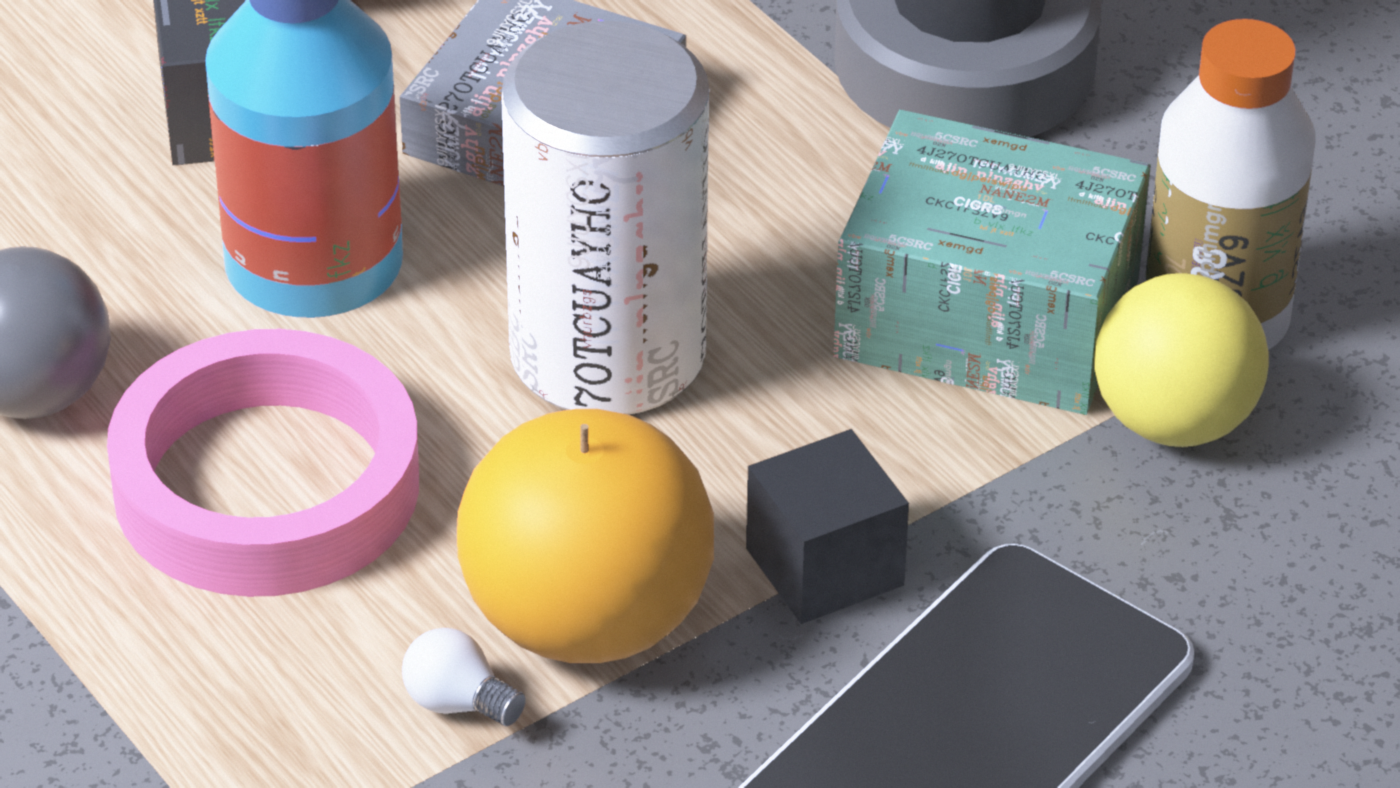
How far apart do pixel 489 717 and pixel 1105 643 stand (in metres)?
0.20

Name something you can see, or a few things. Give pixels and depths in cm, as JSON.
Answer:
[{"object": "ball", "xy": [1181, 360], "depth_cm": 138.9}, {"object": "bottle", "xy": [1236, 173], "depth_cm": 140.2}]

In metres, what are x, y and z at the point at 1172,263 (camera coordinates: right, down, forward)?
(0.158, -0.044, 1.440)

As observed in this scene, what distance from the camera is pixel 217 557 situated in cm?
136.5

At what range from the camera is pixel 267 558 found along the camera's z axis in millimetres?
1364

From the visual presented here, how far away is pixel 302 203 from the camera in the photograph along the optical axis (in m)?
1.43

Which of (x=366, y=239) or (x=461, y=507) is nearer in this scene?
(x=461, y=507)

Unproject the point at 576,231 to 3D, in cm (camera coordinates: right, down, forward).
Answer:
(-3.9, -5.2, 137.6)

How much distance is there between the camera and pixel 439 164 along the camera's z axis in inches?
60.09

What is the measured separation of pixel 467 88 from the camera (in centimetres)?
151.5

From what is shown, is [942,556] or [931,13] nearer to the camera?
[942,556]

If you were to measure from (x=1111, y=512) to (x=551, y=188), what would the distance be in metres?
0.21

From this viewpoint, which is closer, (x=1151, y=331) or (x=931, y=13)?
(x=1151, y=331)

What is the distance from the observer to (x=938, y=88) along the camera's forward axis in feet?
4.97

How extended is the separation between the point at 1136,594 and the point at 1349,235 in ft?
0.64

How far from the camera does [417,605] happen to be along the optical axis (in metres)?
1.37

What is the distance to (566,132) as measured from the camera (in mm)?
1354

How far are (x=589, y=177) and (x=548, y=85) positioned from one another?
0.113ft
